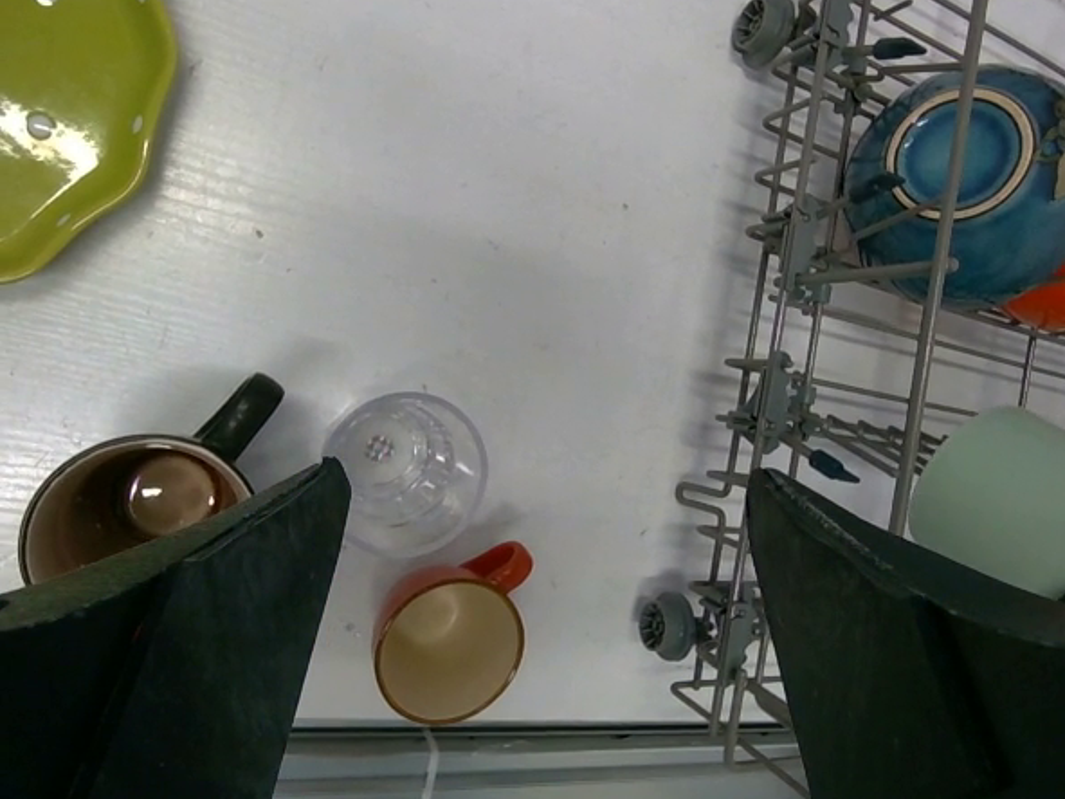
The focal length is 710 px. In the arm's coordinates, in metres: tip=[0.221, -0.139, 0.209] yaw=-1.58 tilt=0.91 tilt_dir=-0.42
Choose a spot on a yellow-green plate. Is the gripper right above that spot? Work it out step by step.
Yellow-green plate: pixel (89, 53)
Where the gripper would land: (365, 404)
Gap right in the image ≈ -0.102 m
Gap up in the image ≈ 0.136 m
Image right, in the arm's axes = (cos(yaw), sin(yaw)) = (cos(-1.58), sin(-1.58)) = (-0.009, -1.000)
Image up, in the arm's axes = (-sin(yaw), cos(yaw)) = (1.000, -0.009)
Move = gap right * image right + gap up * image up = -0.102 * (-0.009, -1.000) + 0.136 * (1.000, -0.009) = (0.137, 0.101) m
Goal = tip + move = (0.221, -0.139) + (0.137, 0.101) = (0.358, -0.038) m
Distance to move = sqrt(0.137^2 + 0.101^2) = 0.170 m
Lined up (within 0.02 m)? 0.170 >= 0.02, so no
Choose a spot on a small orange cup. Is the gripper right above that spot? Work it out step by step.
Small orange cup: pixel (449, 635)
Where the gripper would land: (365, 404)
Gap right in the image ≈ 0.038 m
Gap up in the image ≈ -0.114 m
Image right, in the arm's axes = (cos(yaw), sin(yaw)) = (cos(-1.58), sin(-1.58)) = (-0.009, -1.000)
Image up, in the arm's axes = (-sin(yaw), cos(yaw)) = (1.000, -0.009)
Move = gap right * image right + gap up * image up = 0.038 * (-0.009, -1.000) + (-0.114) * (1.000, -0.009) = (-0.114, -0.037) m
Goal = tip + move = (0.221, -0.139) + (-0.114, -0.037) = (0.107, -0.176) m
Distance to move = sqrt((-0.114)^2 + (-0.037)^2) = 0.120 m
Lined up (within 0.02 m)? 0.120 >= 0.02, so no
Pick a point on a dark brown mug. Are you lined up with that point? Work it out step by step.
Dark brown mug: pixel (128, 491)
Where the gripper would land: (365, 404)
Gap right in the image ≈ -0.096 m
Gap up in the image ≈ -0.033 m
Image right, in the arm's axes = (cos(yaw), sin(yaw)) = (cos(-1.58), sin(-1.58)) = (-0.009, -1.000)
Image up, in the arm's axes = (-sin(yaw), cos(yaw)) = (1.000, -0.009)
Move = gap right * image right + gap up * image up = -0.096 * (-0.009, -1.000) + (-0.033) * (1.000, -0.009) = (-0.032, 0.096) m
Goal = tip + move = (0.221, -0.139) + (-0.032, 0.096) = (0.189, -0.043) m
Distance to move = sqrt((-0.032)^2 + 0.096^2) = 0.101 m
Lined up (within 0.02 m)? 0.101 >= 0.02, so no
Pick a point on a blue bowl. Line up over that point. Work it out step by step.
Blue bowl: pixel (1033, 183)
Where the gripper would land: (365, 404)
Gap right in the image ≈ 0.261 m
Gap up in the image ≈ 0.102 m
Image right, in the arm's axes = (cos(yaw), sin(yaw)) = (cos(-1.58), sin(-1.58)) = (-0.009, -1.000)
Image up, in the arm's axes = (-sin(yaw), cos(yaw)) = (1.000, -0.009)
Move = gap right * image right + gap up * image up = 0.261 * (-0.009, -1.000) + 0.102 * (1.000, -0.009) = (0.100, -0.262) m
Goal = tip + move = (0.221, -0.139) + (0.100, -0.262) = (0.321, -0.401) m
Distance to move = sqrt(0.100^2 + (-0.262)^2) = 0.280 m
Already lined up (within 0.02 m)? 0.280 >= 0.02, so no
